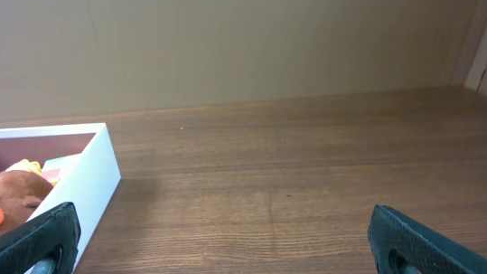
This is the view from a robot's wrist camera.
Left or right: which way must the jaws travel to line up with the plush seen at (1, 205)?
Left.

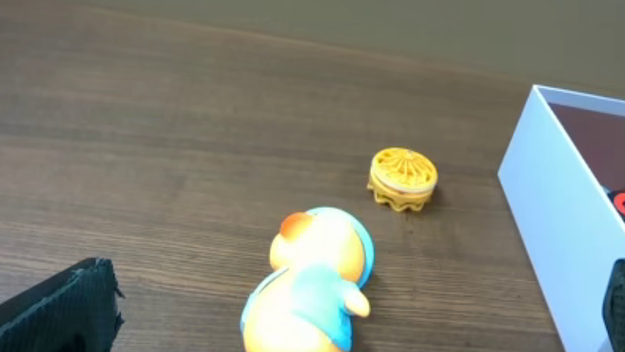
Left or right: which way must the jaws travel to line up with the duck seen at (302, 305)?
Left.

